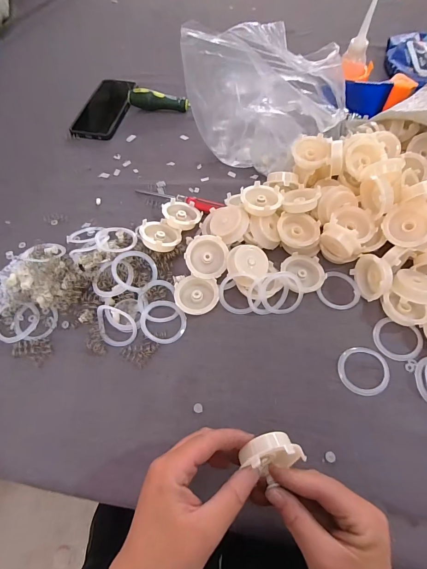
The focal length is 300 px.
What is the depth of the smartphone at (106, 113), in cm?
55.7
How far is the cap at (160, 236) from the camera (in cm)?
39.6
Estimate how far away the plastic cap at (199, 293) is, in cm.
37.3
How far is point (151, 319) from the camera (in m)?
0.353
